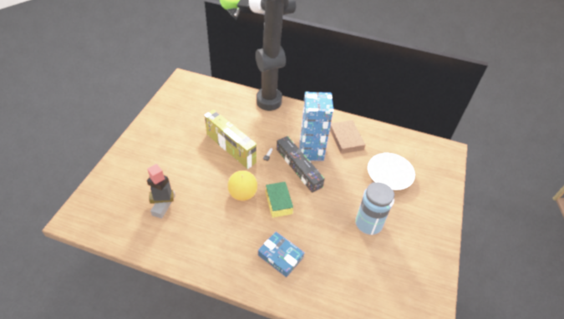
the box at <316, 125> z distance from camera: 1.18 m
point <264, 157> depth from viewpoint: 1.29 m
point <49, 156> range from camera: 2.04 m
lens-to-block at <155, 174> distance: 1.05 m
closest between point <235, 148> and point <365, 213>: Point <365, 213>
dist the block at <155, 174> to the box at <316, 125>: 0.45 m
point <278, 270> depth: 1.06 m
